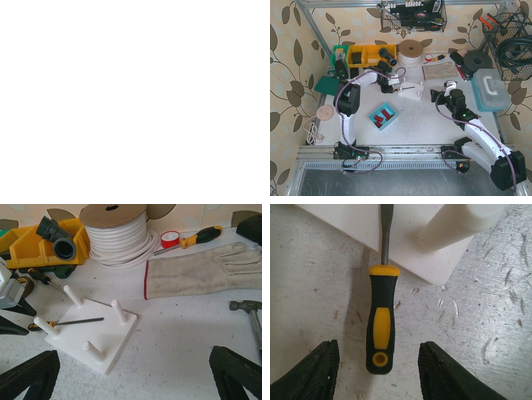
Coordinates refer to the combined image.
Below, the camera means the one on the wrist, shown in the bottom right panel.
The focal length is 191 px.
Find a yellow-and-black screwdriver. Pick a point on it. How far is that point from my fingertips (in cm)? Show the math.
Where the fingertips would meet: at (380, 352), depth ≈ 9.5 cm
Yellow-and-black screwdriver: at (381, 327), depth ≈ 10.1 cm
Forward = object depth - fingertip depth = 10.1 - 9.5 = 0.6 cm
Right of the fingertips ≈ 0.1 cm
Down from the fingertips ≈ -1.1 cm
Distance = √(forward² + right² + down²) = √(0.6² + 0.1² + (-1.1)²) = 1.3 cm
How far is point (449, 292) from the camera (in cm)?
12.2
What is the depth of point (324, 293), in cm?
12.5
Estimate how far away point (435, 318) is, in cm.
12.3
